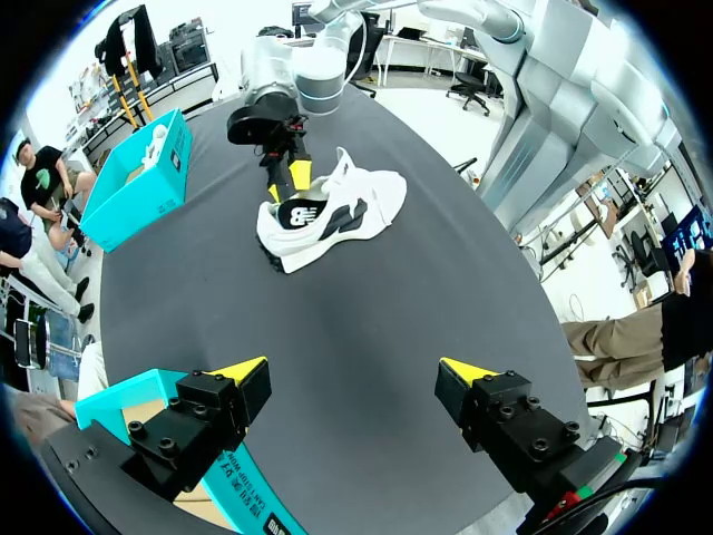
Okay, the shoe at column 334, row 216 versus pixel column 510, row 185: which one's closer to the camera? shoe at column 334, row 216
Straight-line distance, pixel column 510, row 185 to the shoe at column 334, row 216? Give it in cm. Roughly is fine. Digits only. 66
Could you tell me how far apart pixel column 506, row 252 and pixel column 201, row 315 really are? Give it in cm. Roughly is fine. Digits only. 62
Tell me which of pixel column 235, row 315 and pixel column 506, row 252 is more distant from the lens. pixel column 506, row 252
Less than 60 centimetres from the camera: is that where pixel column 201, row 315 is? yes
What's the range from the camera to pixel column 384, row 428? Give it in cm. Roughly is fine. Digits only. 29
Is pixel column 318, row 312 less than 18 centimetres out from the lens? no
